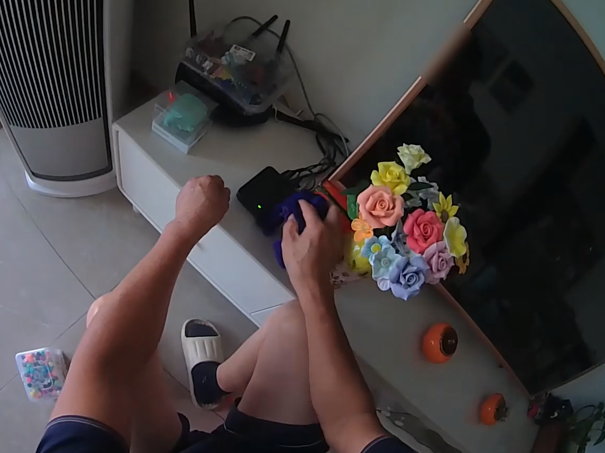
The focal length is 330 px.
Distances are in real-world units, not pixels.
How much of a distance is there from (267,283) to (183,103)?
468 mm

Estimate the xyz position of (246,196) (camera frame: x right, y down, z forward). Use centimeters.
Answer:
(-10.5, -5.6, 59.7)

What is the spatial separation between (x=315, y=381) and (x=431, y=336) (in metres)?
0.330

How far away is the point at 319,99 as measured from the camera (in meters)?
0.694

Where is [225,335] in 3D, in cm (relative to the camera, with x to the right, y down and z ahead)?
(-20.0, 30.6, 84.5)

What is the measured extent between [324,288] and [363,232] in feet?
0.324

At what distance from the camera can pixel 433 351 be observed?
0.636m

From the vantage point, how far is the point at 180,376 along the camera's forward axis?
30.98 inches

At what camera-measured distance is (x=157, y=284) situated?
1.198 feet

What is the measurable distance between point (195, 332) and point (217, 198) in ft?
1.644

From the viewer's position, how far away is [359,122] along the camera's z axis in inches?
27.55

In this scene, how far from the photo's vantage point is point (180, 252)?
0.411 m

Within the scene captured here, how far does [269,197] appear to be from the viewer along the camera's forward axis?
61.1 cm

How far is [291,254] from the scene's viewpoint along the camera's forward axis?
460mm

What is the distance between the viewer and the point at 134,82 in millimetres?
727

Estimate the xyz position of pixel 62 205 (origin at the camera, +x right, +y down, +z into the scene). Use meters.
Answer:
(-0.700, -0.048, 0.769)

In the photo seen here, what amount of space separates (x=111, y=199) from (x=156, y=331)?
671 mm

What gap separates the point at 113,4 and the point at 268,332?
628 millimetres
